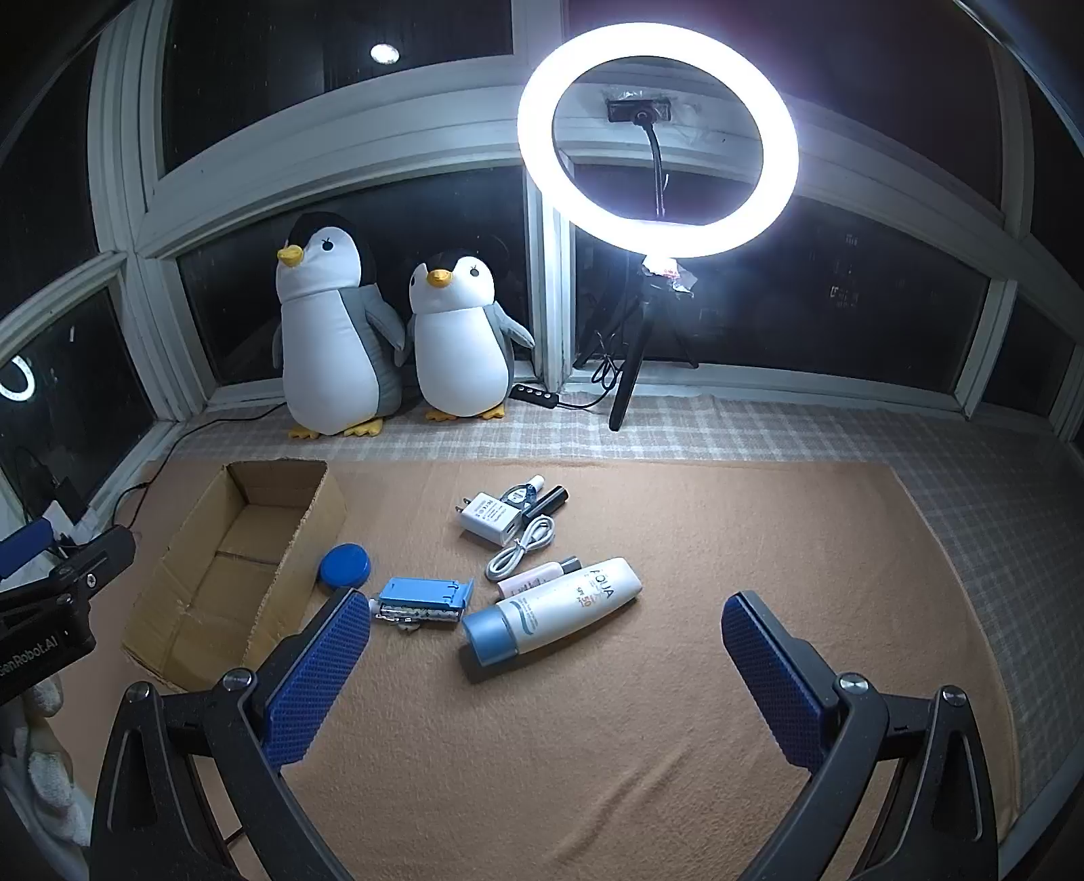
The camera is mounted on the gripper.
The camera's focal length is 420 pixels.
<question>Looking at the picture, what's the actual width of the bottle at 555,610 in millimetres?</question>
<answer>43 millimeters or so.</answer>
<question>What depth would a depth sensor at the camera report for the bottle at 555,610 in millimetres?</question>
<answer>About 300 millimeters.</answer>
